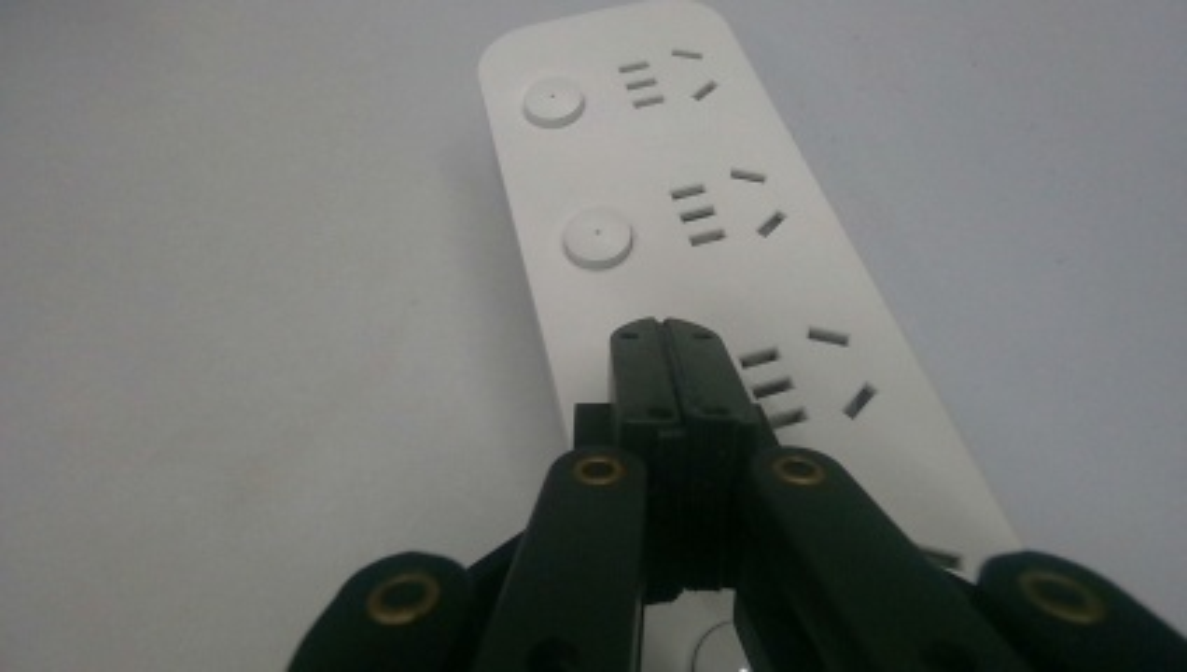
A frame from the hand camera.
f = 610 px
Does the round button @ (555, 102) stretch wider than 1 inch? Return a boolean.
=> false
